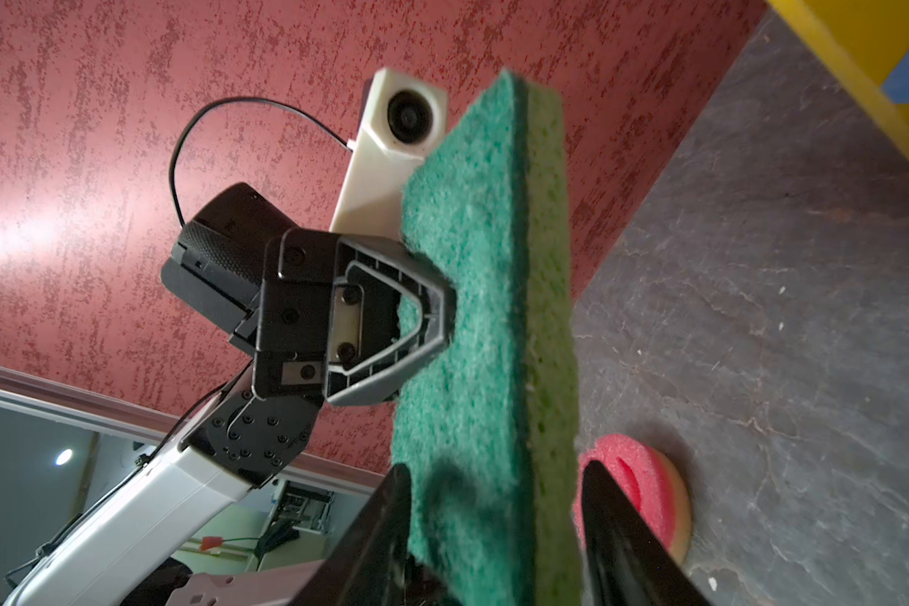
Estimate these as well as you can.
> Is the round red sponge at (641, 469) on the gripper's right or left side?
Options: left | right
right
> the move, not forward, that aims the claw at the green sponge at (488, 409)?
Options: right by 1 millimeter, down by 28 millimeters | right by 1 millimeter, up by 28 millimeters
right by 1 millimeter, up by 28 millimeters
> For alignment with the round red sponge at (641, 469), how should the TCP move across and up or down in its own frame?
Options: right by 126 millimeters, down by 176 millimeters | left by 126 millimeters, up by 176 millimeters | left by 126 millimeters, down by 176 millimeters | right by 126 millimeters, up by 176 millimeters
right by 126 millimeters, down by 176 millimeters
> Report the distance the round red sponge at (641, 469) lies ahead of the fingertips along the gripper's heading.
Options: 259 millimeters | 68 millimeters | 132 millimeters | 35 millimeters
132 millimeters
